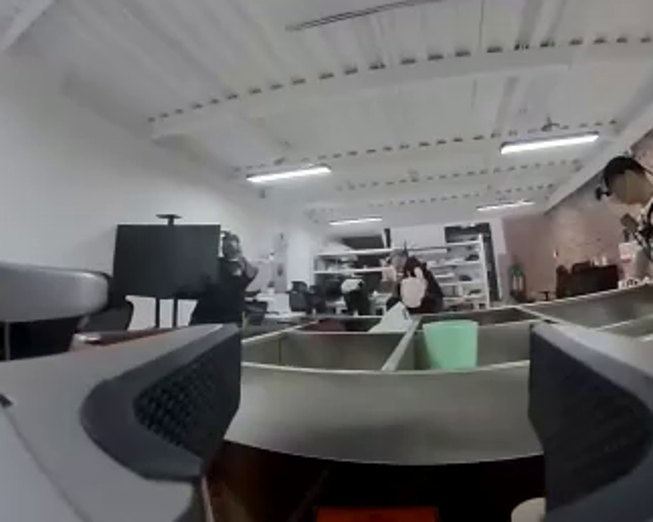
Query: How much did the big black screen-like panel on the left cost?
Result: The photo can't show its price.
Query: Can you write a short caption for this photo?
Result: A gripper's view of a divided metal-grey tray in a busy white-ceilinged workspace.
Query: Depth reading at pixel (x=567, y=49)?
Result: 5.1 ft
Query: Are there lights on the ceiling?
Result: Yes, several long lights are mounted on the ceiling.
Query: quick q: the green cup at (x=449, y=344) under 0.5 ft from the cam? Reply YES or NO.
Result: NO
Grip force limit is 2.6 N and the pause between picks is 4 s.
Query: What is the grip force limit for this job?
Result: 2.6 N
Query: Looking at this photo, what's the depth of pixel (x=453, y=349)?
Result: 1.2 ft
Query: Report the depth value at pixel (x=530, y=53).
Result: 5.5 ft
